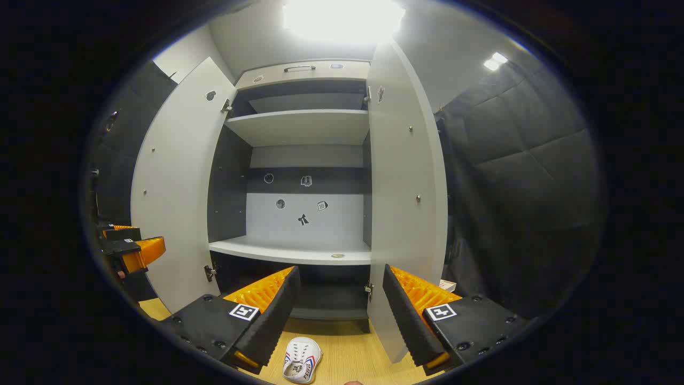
> For this image, is the camera closer to point (x=277, y=143) or not, when compared with point (x=320, y=307)? Write 1 for yes and 0 for no.
0
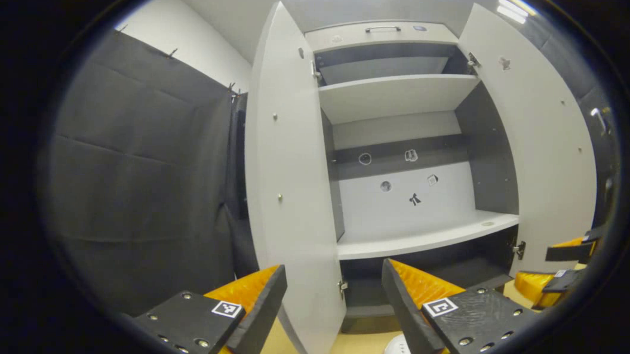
> For this image, is the camera closer to point (x=426, y=290) or not, when compared with point (x=226, y=155)? Write 1 for yes and 0 for no.
1
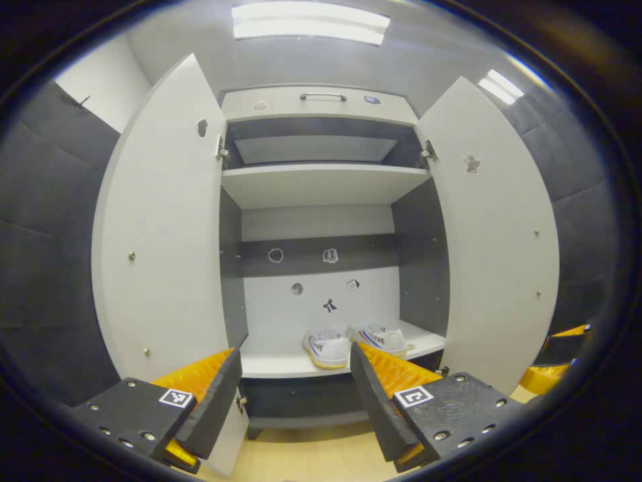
> For this image, is the camera closer to point (x=298, y=232) or not, when compared with point (x=260, y=115)? Write 1 for yes and 0 for no.
0
